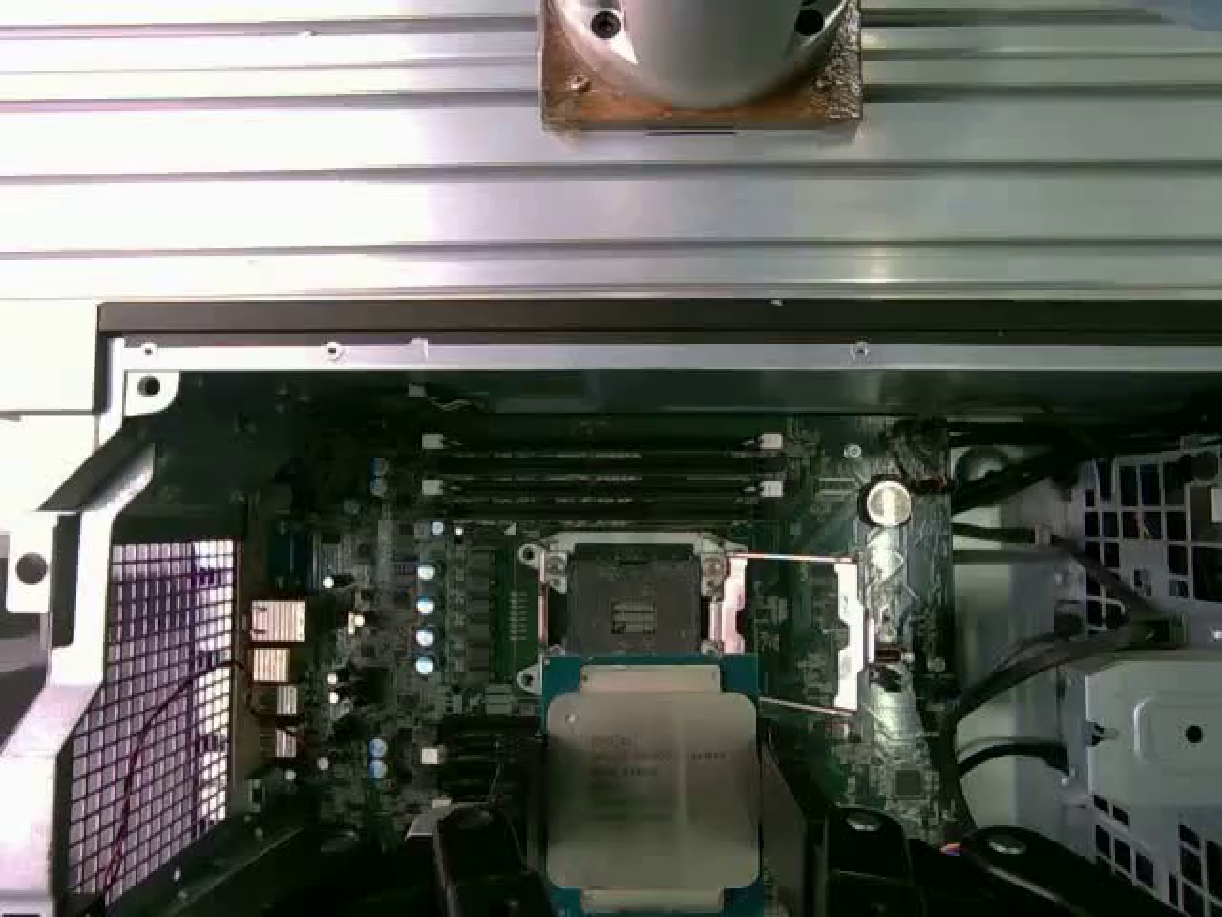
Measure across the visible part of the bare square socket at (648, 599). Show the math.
Actual size ≈ 5.8 cm
Endpoints: (568, 599), (699, 599)
Apparent size = 699 - 568 = 131 px
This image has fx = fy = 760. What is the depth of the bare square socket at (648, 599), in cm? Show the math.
Depth = focal length · actual size / apparent size = 760 · 5.8 / 131 = 33.6 cm
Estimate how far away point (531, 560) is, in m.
0.340
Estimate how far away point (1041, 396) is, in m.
0.286
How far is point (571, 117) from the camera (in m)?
0.369
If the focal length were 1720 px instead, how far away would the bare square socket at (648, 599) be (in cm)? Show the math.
Depth = focal length · actual size / apparent size = 1720 · 5.8 / 131 = 76.2 cm
